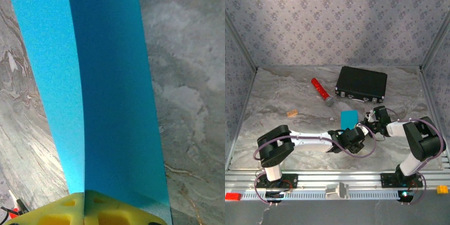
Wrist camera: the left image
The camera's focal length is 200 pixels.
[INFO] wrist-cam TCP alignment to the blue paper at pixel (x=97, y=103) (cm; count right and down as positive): [0, -5]
